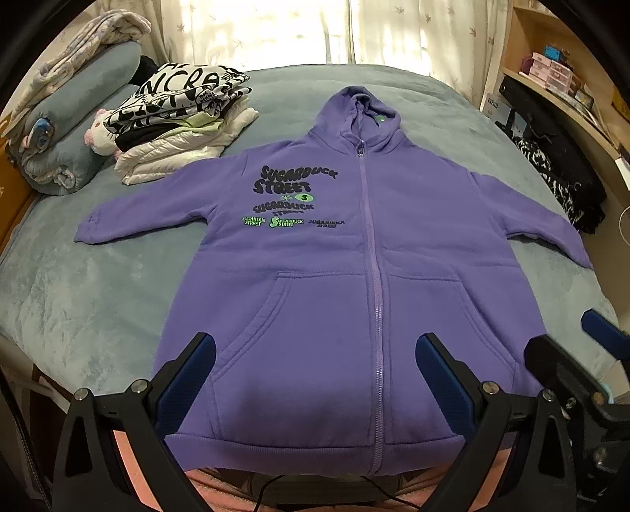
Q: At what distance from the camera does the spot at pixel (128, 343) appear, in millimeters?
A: 235
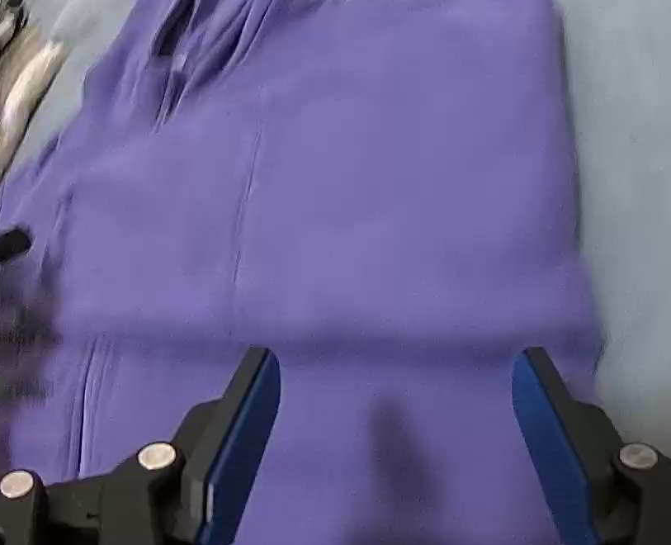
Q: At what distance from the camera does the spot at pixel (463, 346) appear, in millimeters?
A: 169
